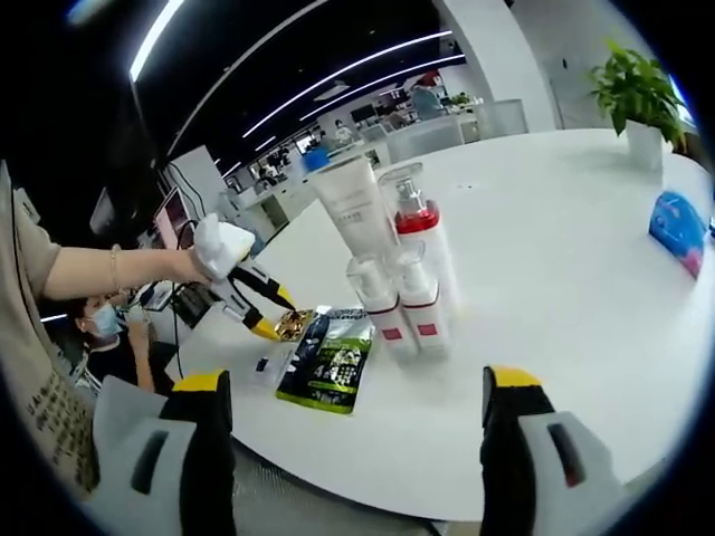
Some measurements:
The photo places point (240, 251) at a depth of 278 millimetres.
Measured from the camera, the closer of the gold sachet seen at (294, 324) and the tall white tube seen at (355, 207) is the tall white tube.
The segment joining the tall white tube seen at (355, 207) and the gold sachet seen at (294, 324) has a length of 238 millimetres.
